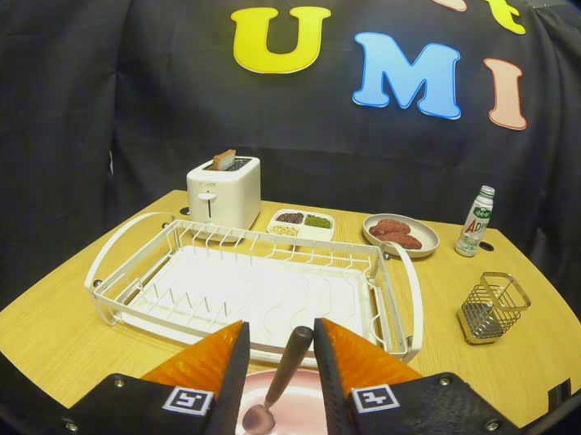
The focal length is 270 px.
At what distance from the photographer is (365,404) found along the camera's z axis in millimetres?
58

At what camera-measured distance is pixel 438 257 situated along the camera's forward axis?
21.61 inches

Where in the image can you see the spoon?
(277, 383)

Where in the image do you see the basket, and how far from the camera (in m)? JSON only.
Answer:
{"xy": [493, 308], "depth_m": 0.261}

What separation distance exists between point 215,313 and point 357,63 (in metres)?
0.810

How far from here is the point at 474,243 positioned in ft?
1.748

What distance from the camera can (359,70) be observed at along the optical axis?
665mm

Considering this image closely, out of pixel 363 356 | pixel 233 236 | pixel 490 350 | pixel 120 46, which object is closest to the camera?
pixel 363 356

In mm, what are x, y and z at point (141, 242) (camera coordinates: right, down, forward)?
(-322, 62, 514)

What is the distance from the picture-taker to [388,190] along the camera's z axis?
0.797 m

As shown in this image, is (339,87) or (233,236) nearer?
(233,236)

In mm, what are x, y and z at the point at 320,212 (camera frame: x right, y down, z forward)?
(88, -18, 786)

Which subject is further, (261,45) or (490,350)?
(261,45)

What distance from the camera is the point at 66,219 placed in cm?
65.8

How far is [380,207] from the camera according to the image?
82.2 centimetres

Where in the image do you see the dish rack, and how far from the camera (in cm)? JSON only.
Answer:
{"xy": [253, 285], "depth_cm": 41.4}

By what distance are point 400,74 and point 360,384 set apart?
2.831 feet

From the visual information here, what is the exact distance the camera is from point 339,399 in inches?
2.67

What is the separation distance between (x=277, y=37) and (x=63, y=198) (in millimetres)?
896

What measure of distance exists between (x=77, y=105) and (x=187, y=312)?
820mm
